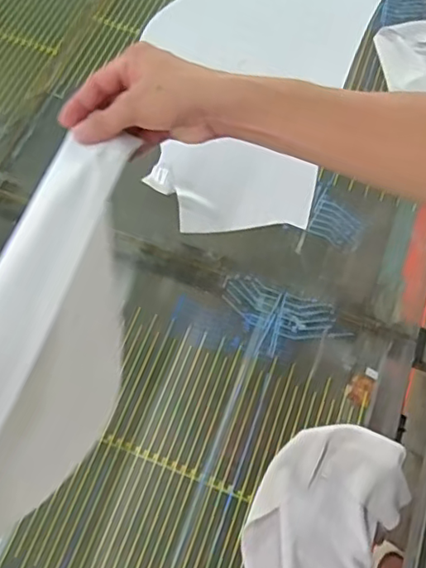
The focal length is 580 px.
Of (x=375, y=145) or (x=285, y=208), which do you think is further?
(x=285, y=208)

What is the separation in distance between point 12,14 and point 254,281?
1.718 ft

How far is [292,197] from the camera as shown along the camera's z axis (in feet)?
2.279

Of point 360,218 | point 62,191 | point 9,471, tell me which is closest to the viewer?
point 62,191

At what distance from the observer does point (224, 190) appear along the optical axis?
70.0 centimetres

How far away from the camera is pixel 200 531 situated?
1.939 feet

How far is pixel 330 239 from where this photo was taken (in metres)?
0.689

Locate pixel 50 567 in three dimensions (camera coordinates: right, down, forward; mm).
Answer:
(-149, 258, 582)

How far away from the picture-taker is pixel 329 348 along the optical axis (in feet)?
2.129

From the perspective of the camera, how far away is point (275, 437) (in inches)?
24.54

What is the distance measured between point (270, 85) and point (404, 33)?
1.572 ft

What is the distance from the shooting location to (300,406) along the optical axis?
630 millimetres

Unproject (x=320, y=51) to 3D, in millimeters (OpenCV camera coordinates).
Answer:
(161, -346, 827)

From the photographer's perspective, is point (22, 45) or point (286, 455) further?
point (22, 45)

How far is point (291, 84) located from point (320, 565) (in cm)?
43.1

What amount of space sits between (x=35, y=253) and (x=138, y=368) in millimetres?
216

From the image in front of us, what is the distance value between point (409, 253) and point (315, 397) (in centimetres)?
20.1

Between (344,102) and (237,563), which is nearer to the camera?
(344,102)

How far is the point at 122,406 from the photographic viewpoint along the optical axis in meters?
0.626

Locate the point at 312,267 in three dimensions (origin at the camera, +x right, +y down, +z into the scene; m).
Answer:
(0.117, -0.022, 0.683)

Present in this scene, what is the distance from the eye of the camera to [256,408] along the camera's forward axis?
63.1 centimetres

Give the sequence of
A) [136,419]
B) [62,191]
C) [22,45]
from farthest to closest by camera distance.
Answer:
1. [22,45]
2. [136,419]
3. [62,191]

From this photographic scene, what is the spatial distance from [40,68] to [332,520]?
64.8cm
